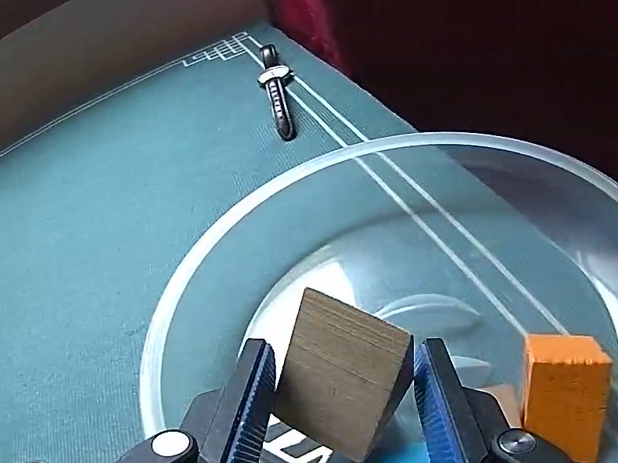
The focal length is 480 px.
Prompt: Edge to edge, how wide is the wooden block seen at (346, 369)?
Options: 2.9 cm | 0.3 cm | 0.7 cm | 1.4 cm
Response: 2.9 cm

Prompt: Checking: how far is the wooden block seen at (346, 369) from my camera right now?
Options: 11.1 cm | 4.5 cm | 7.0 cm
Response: 11.1 cm

